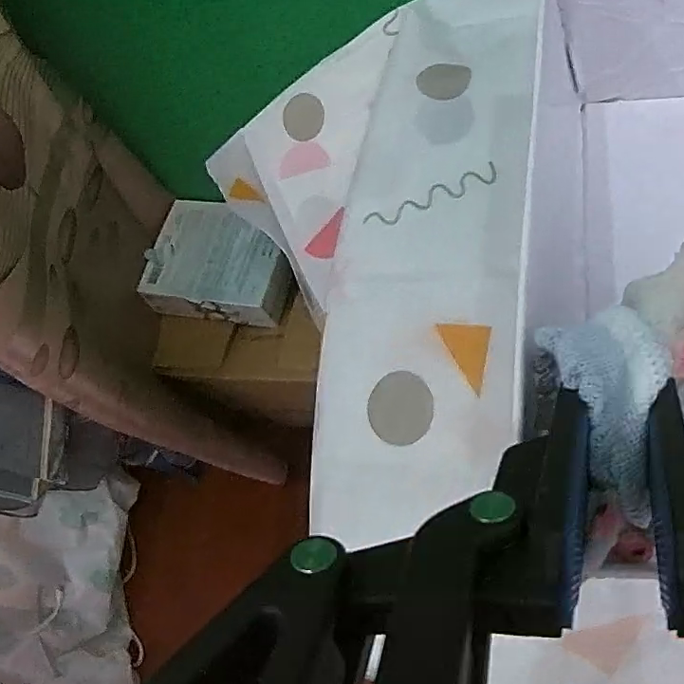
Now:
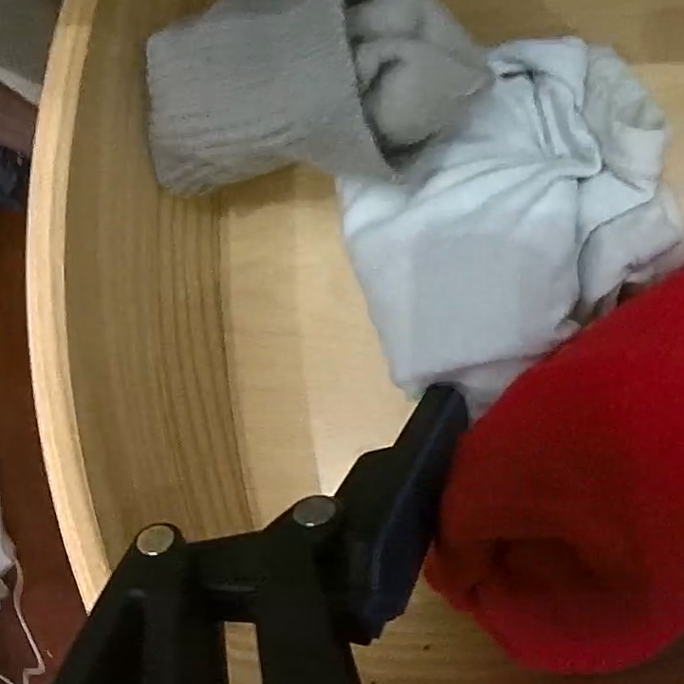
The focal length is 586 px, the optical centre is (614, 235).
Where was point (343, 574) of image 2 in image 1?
on the gripper
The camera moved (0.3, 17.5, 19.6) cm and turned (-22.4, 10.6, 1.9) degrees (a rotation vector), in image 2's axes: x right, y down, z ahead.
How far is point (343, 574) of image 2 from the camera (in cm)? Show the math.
Match in image 1: it moves with the camera, so can't triangulate
Depth by eye ≈ 6.3 cm
